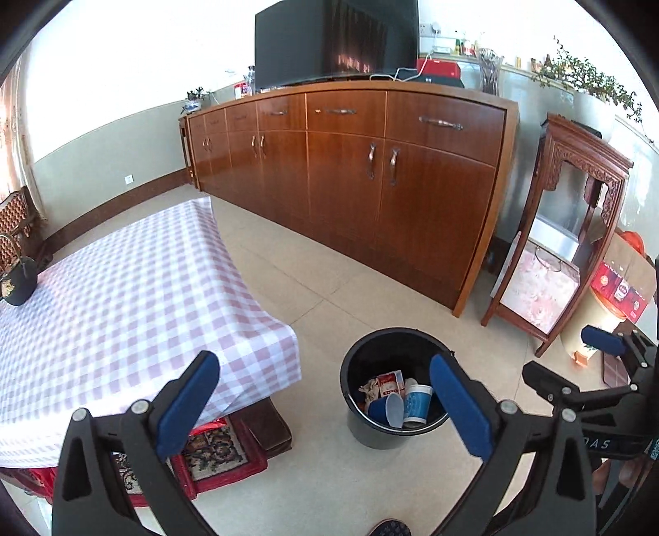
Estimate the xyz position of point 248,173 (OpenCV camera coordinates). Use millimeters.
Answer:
(-455, -658, 1401)

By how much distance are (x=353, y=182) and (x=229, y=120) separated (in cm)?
99.6

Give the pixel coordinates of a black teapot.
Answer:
(19, 285)

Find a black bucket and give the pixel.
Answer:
(371,429)

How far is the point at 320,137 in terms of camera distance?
90.8cm

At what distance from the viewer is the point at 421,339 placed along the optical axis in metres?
0.509

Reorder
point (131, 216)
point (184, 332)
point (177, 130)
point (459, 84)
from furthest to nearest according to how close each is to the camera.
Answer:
point (177, 130) > point (131, 216) > point (459, 84) > point (184, 332)

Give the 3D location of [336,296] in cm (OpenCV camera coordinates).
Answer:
(5.5, 5.8, 96.2)

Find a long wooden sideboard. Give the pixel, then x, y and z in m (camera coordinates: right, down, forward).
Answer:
[350,165], at (0.108, -0.440, 0.886)

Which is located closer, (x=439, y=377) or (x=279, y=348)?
(x=439, y=377)

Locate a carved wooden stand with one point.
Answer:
[564, 231]

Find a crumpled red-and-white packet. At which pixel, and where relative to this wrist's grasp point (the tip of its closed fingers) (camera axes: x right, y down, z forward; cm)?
[387,382], offset (15.3, 20.0, 41.1)

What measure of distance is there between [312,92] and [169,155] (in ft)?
6.959

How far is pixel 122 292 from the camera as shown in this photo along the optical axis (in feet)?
0.999

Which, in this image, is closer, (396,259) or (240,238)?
(396,259)

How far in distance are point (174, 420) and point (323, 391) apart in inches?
25.61

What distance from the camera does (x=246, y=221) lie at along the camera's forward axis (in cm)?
150.5

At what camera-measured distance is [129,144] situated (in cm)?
168.2

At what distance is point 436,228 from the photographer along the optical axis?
0.769m

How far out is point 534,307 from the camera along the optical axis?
0.647 metres

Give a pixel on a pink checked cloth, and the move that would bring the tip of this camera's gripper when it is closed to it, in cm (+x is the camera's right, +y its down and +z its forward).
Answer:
(124, 289), offset (-31.5, -2.2, 18.0)

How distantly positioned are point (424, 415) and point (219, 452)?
0.451 metres

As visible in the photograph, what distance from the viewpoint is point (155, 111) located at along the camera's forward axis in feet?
5.554
